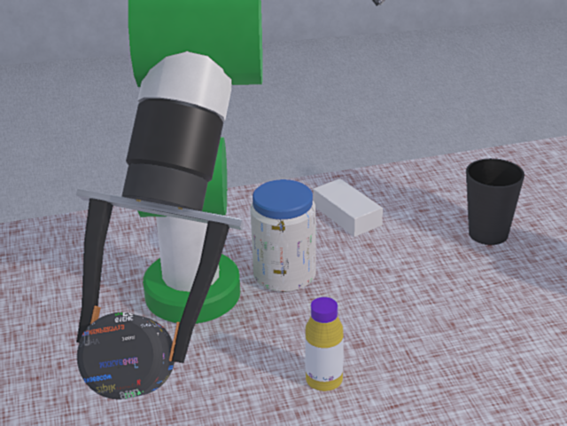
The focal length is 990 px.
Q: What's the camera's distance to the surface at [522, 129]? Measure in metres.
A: The depth is 3.11 metres.
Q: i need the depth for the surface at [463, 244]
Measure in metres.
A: It's roughly 1.37 metres from the lens.
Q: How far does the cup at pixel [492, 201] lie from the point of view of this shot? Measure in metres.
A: 1.32 metres.
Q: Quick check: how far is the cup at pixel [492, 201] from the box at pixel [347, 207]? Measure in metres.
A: My estimate is 0.20 metres.
